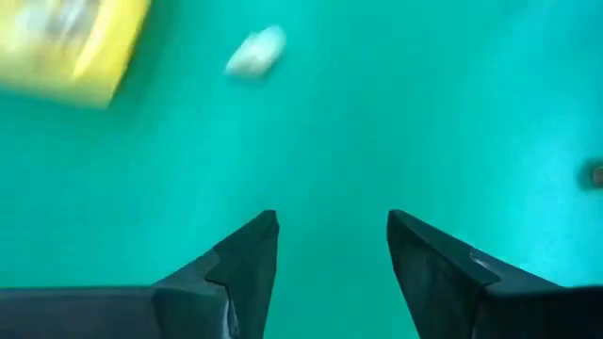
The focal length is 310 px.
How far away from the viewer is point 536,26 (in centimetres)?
30.6

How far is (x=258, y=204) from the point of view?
217 mm

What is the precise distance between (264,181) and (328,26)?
0.477 feet

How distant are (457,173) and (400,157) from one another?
0.05 m

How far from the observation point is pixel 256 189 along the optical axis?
0.22 meters

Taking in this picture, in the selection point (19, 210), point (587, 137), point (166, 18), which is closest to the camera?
point (19, 210)

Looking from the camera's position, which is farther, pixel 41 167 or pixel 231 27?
pixel 231 27

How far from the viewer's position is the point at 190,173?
0.695ft

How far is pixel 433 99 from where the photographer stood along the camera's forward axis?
0.871ft

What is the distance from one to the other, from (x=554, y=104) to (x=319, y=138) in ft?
0.78

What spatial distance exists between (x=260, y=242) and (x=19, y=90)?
9.09 inches

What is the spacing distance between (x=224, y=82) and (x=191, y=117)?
0.04 meters

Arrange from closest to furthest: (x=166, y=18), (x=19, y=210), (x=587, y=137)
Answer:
(x=19, y=210) → (x=166, y=18) → (x=587, y=137)

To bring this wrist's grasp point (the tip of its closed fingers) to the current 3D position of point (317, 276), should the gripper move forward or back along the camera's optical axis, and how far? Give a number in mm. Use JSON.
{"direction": "forward", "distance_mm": 103}

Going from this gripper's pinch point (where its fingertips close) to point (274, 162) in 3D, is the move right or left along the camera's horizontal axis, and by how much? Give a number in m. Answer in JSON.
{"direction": "left", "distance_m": 0.032}

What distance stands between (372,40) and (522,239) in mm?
212

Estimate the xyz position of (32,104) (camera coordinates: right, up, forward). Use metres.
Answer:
(-0.183, 0.045, 0.204)

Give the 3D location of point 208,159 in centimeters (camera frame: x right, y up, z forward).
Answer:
(-6.8, 0.9, 21.6)

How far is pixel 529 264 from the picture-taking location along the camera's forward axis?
249 mm

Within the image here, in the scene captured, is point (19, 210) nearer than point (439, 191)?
Yes

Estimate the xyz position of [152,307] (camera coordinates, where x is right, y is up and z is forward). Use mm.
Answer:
(-18, -16, 36)

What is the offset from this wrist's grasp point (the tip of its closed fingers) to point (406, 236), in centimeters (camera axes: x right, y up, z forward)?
(2.0, 0.0, -2.1)

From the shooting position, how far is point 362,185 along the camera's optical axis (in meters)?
0.23

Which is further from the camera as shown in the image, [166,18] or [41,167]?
[166,18]

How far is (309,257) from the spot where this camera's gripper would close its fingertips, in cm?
11.3

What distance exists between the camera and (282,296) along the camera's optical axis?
0.20 metres

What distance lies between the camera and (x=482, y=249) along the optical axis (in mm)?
244
